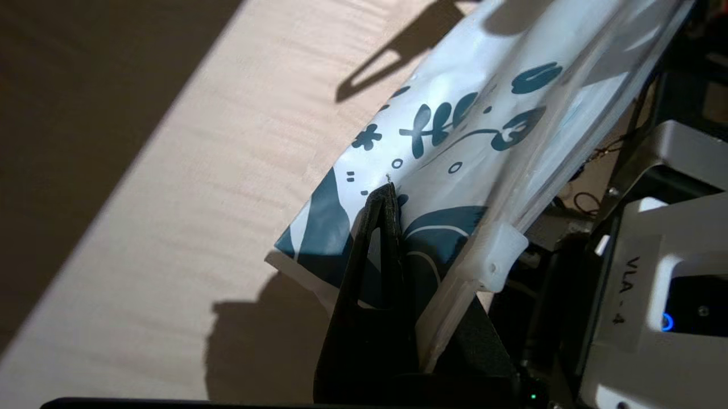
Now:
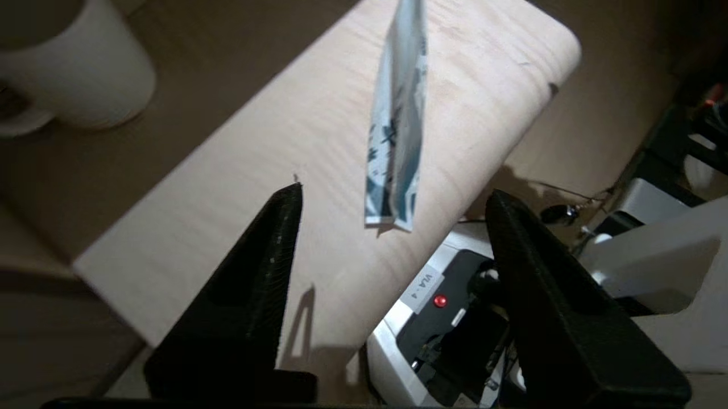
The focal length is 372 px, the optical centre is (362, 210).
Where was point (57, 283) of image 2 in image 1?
out of view
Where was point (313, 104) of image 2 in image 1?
[258, 143]
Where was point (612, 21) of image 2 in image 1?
out of view
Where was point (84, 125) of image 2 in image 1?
out of view
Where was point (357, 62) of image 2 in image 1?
[307, 56]
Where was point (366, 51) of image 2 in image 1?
[316, 35]
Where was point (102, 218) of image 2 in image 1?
out of view
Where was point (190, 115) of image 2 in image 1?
[41, 217]
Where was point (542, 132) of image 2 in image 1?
hidden
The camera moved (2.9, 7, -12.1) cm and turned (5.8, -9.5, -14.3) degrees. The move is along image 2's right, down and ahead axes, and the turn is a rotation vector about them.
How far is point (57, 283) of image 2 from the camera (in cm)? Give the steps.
In image 1: out of view, so can't triangulate
Depth ≈ 26.1 cm
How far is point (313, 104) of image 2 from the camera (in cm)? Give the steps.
In image 1: (258, 143)
Lens distortion: small
With the camera's turn undone = (258, 143) rotated by (-5.8, 9.5, 14.3) degrees = (337, 167)
Shift in y = 167 - 104 = 63 px
Pixels from centre = 167 - 210 = -43 px
Depth = (focal length · move down - pixels from centre · move ahead) / shift = (372 · 7 - (-43) · (-12.1)) / 63 = (2604 - 520.3) / 63 = 2083.7 / 63 = 33.1 cm
